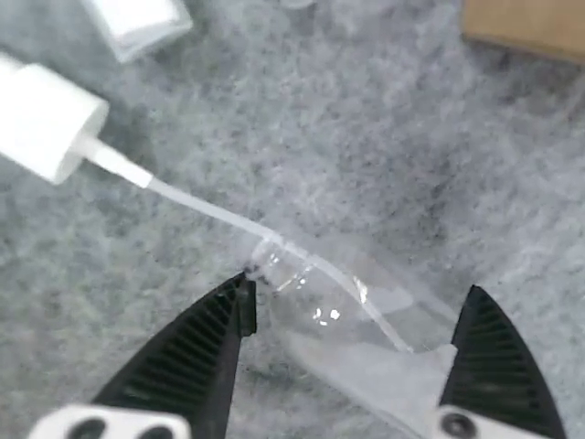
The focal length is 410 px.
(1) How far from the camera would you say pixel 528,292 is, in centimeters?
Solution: 16.7 cm
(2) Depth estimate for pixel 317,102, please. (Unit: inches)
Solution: 4.8 in
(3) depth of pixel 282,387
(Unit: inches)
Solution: 6.5 in
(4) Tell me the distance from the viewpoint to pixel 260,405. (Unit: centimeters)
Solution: 16.6 cm
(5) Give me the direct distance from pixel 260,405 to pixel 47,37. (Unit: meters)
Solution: 0.144 m
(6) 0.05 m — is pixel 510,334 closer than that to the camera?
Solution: No
